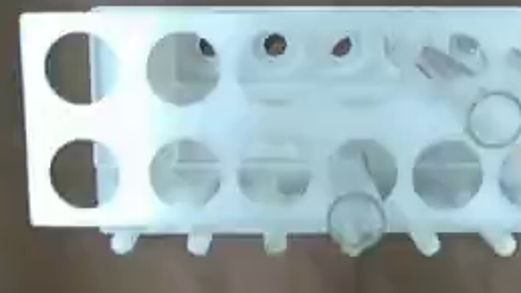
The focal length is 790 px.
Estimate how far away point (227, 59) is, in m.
0.244
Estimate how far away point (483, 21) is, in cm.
24.4
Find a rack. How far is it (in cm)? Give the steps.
Location: (398, 118)
Endpoints: (373, 7), (373, 245)
Apparent size = 245 - 7 = 238 px
True size ~ 7.7 cm
Distance from the camera = focal length * true size / apparent size = 790 * 7.7 / 238 = 25.6 cm
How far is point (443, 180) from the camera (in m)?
0.255
